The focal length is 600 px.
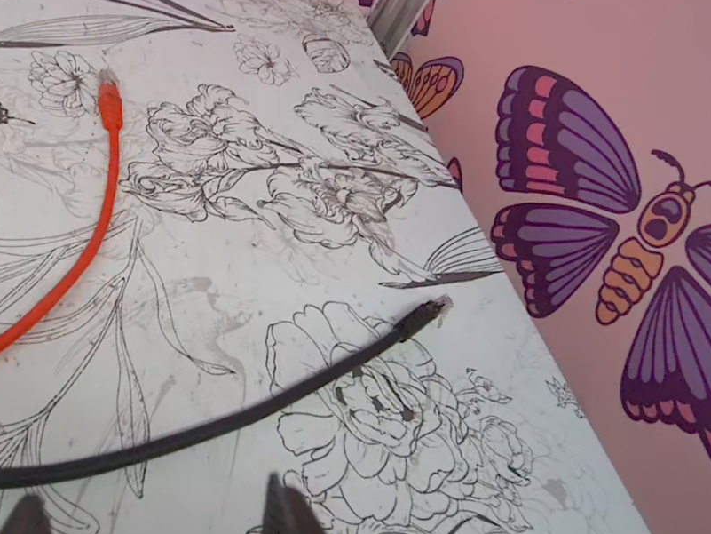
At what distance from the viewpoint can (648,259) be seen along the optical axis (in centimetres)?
43.8

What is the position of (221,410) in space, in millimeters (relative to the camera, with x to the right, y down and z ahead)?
(-59, 58, 267)

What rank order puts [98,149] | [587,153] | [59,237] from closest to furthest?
[59,237] → [98,149] → [587,153]

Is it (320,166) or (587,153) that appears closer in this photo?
(320,166)

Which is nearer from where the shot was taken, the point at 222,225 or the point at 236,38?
the point at 222,225

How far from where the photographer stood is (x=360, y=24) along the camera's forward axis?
2.000ft

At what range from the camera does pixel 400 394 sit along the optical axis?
0.332m

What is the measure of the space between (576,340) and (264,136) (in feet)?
0.787

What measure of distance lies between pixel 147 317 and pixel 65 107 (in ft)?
0.475

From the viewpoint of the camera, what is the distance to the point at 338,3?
620mm

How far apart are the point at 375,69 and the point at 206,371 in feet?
1.203

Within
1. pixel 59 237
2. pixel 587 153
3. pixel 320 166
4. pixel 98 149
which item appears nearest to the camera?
pixel 59 237

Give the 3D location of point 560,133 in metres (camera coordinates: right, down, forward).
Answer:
(0.139, -0.094, 0.498)

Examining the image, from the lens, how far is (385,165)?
46.4 centimetres

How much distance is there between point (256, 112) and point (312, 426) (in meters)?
0.221

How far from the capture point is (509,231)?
1.728 ft

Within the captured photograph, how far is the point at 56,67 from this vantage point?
0.340 metres

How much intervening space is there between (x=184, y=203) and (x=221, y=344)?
0.282 ft

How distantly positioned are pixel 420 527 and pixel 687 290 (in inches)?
8.66

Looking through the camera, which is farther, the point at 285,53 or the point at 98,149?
the point at 285,53

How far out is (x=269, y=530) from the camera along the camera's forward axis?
102mm

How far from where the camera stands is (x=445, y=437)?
13.00 inches

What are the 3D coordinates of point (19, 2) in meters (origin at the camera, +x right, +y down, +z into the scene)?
(-0.230, -0.174, 0.361)
